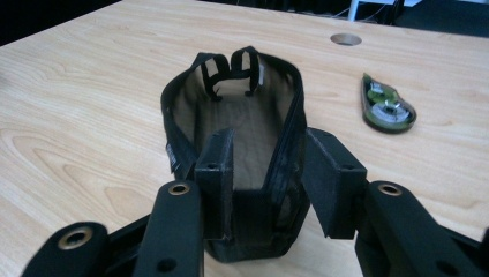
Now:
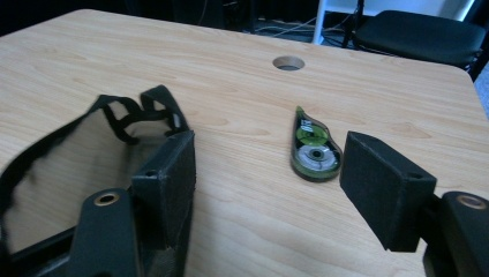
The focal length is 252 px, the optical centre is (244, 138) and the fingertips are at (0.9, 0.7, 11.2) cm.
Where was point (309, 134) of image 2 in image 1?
[380, 95]
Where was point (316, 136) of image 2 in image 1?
[387, 96]
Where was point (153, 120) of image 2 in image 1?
[238, 79]
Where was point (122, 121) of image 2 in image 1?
[212, 79]
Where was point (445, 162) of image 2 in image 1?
out of view
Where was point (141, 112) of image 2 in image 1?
[228, 71]
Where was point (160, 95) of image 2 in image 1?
[249, 54]
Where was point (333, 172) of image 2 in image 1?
[408, 124]
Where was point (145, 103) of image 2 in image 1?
[233, 62]
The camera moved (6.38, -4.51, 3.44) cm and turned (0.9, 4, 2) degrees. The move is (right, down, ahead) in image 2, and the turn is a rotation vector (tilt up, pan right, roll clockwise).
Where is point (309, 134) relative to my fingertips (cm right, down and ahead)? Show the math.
Match in image 1: (380, 95)
Lens distortion: small
Corrected for the turn = (380, 95) rotated by (-0.9, -4, -2) degrees = (356, 96)
Parallax in x = 356 − 309 = 47 px
Pixels from centre = 356 − 244 = 112 px
Depth = (focal length × move right − pixels from centre × move ahead) ÷ parallax = (252 × 6.38 − 112 × 3.44) ÷ 47 = (1607.76 − 385.28) ÷ 47 = 1222.48 ÷ 47 = 26.0 cm
Right of the camera = (x − centre x) × depth ÷ focal length = (309 − 244) × 26.0 ÷ 252 = 6.7 cm
Down from the camera = (y − centre y) × depth ÷ focal length = (134 − 138) × 26.0 ÷ 252 = -0.4 cm
Offset = (right, down, depth) − fingertips = (6.7, -0.4, 26.0) − (0.9, 0.7, 11.2) = (5.8, -1.1, 14.8) cm
Between the fingers? no
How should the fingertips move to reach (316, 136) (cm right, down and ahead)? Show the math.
Match in image 1: (387, 96)
Lens distortion: small
Corrected for the turn = (387, 96) rotated by (-0.9, -4, -2) degrees = (363, 97)
Parallax in x = 363 − 316 = 47 px
Pixels from centre = 363 − 244 = 119 px
Depth = (focal length × move right − pixels from centre × move ahead) ÷ parallax = (252 × 6.38 − 119 × 3.44) ÷ 47 = (1607.76 − 409.36) ÷ 47 = 1198.4 ÷ 47 = 25.5 cm
Right of the camera ≈ 7.4 cm
Down from the camera ≈ -0.1 cm
Offset = (right, down, depth) − fingertips = (7.4, -0.1, 25.5) − (0.9, 0.7, 11.2) = (6.5, -0.8, 14.3) cm
Between the fingers? no
